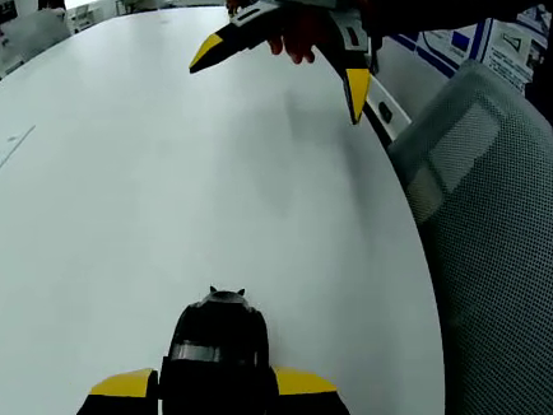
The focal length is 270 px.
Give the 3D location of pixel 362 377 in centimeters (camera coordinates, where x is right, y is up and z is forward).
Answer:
(7.2, -12.3, 16.8)

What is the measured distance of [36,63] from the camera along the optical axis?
2.037ft

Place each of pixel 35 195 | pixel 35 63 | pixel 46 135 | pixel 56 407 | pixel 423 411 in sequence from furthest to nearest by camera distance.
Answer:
pixel 35 63
pixel 46 135
pixel 35 195
pixel 423 411
pixel 56 407

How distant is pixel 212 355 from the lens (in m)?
0.09

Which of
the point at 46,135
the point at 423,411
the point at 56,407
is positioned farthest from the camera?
the point at 46,135

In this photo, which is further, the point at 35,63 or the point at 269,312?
the point at 35,63

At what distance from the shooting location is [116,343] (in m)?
0.15

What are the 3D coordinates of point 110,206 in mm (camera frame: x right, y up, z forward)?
(-162, 4, 230)

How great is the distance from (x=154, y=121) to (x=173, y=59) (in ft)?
0.99

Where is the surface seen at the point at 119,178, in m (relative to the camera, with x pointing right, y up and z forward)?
(-0.168, 0.035, 0.257)

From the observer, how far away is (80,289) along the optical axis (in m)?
0.17

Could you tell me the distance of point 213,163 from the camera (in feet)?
0.95

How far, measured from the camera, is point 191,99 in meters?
0.39

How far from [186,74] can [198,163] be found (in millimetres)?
287

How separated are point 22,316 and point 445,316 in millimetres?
406

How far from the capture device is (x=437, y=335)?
0.20 meters

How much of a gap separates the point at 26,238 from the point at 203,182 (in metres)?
0.20

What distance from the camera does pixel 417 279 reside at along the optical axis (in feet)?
0.77

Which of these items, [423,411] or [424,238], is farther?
[424,238]

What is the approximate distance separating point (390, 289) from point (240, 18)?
30.4cm

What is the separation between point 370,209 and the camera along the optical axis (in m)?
0.28

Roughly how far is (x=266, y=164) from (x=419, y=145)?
0.720 ft

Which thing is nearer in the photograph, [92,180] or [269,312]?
[269,312]
